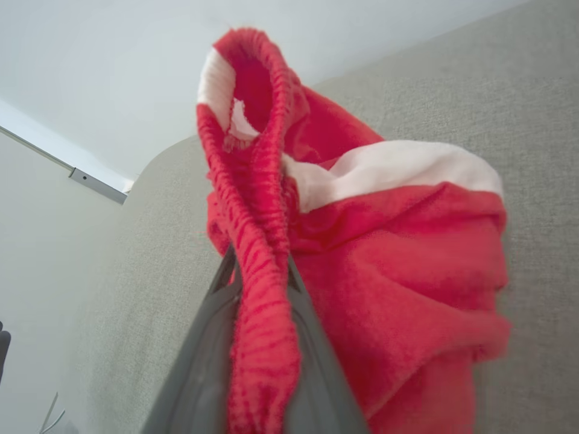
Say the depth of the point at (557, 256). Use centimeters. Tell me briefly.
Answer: Approximately 14.3 centimeters.
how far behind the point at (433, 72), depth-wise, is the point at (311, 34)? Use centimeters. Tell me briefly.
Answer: Approximately 19.8 centimeters.
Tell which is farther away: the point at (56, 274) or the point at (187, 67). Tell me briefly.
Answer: The more distant is the point at (56, 274).
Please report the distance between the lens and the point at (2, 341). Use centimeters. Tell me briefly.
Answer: Roughly 21.5 centimeters from the viewpoint.
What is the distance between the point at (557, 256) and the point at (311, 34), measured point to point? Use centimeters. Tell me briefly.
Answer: Somewhere around 44.1 centimeters.
